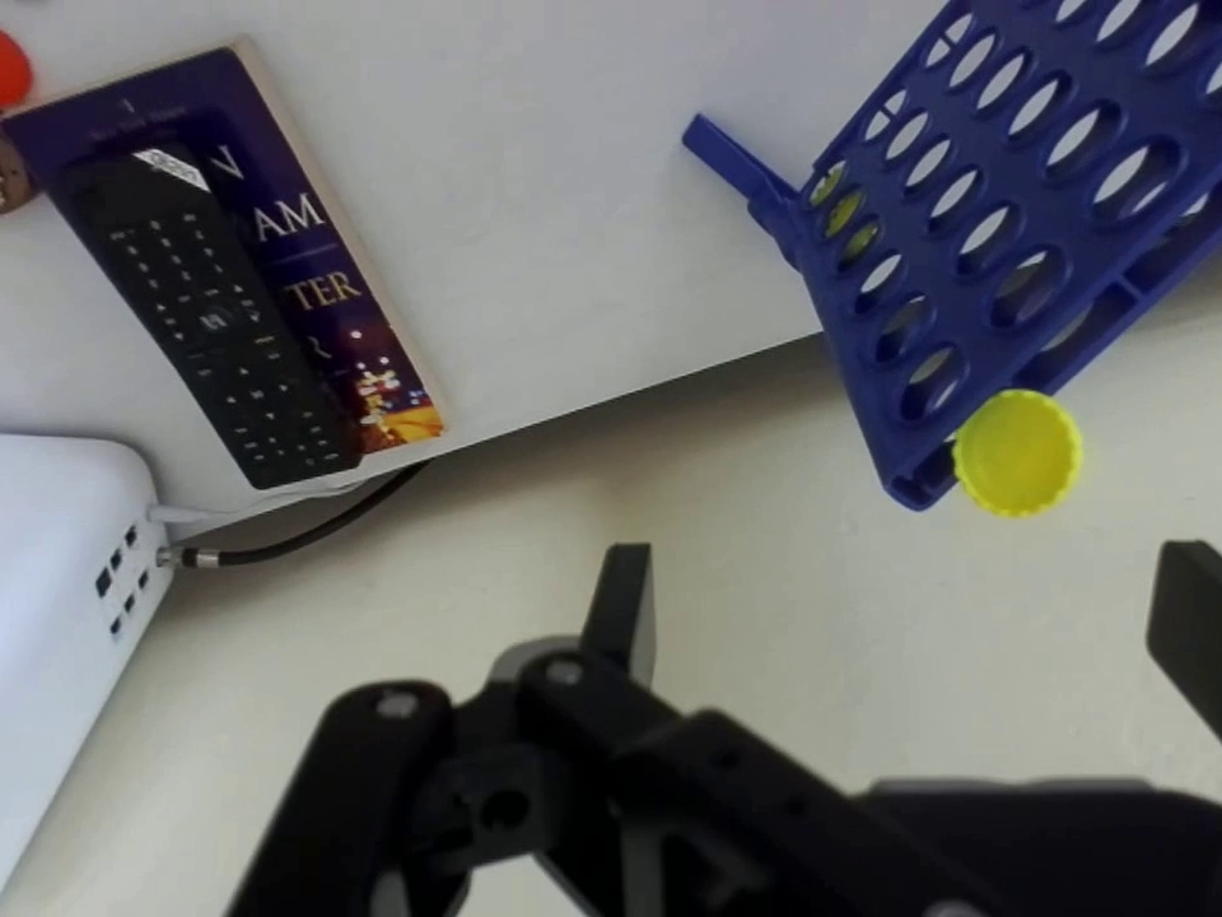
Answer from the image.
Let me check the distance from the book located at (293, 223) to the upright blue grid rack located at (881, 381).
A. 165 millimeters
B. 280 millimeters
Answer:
B. 280 millimeters
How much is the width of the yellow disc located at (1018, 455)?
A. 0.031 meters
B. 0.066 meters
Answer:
A. 0.031 meters
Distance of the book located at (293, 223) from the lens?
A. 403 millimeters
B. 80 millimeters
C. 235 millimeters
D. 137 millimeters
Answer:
A. 403 millimeters
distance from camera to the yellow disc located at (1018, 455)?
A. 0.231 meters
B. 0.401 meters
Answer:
A. 0.231 meters
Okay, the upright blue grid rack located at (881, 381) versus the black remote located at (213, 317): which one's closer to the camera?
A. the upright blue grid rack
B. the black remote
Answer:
A. the upright blue grid rack
